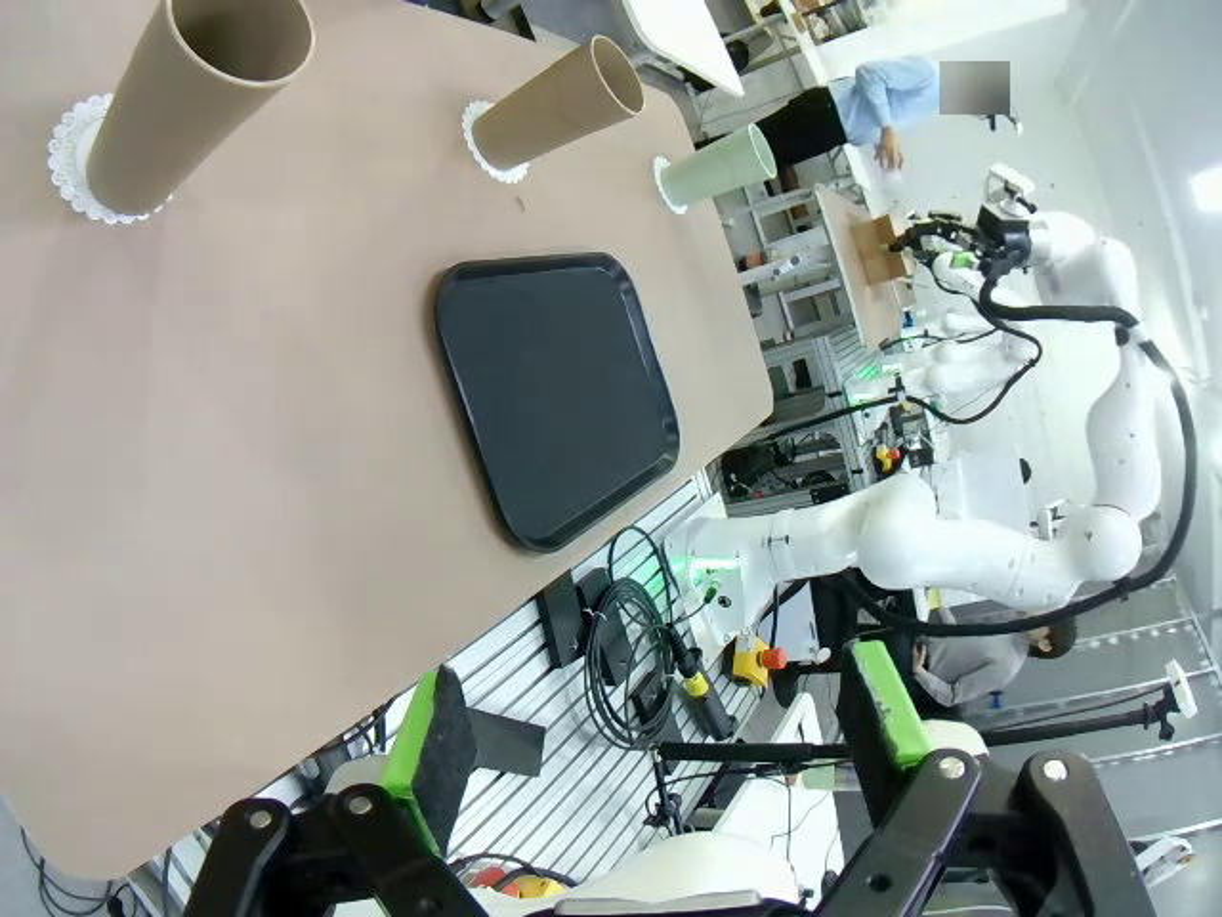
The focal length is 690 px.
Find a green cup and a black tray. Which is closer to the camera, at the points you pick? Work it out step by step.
Green cup: pixel (739, 161), depth ~ 96.0 cm
Black tray: pixel (545, 335), depth ~ 66.6 cm
Compare the depths: 66.6 < 96.0
Answer: black tray
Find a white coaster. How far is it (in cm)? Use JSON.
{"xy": [510, 176], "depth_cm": 67.2}
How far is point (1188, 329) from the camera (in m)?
3.030
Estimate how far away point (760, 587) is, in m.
1.089
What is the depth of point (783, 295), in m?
2.829
